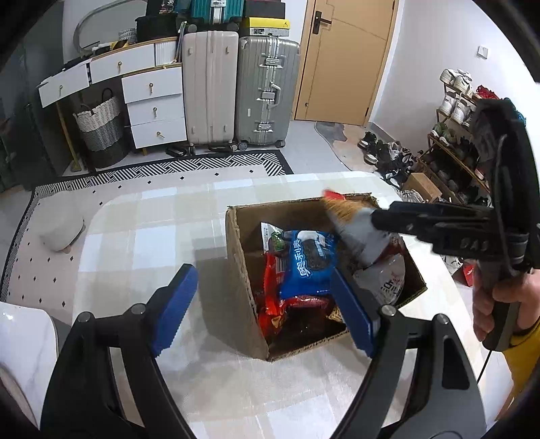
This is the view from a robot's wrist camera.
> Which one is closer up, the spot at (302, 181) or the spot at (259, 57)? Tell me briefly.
The spot at (302, 181) is closer to the camera.
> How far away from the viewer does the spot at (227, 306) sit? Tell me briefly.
I'd say 27.7 cm.
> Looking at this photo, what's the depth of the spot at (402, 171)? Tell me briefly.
Roughly 150.2 cm from the viewpoint.
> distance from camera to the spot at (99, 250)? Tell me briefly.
It's about 29.6 cm away.
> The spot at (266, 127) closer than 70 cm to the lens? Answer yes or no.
No
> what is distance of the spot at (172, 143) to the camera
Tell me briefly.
134.4 cm.
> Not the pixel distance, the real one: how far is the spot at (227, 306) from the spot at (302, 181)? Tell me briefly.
33.3 cm
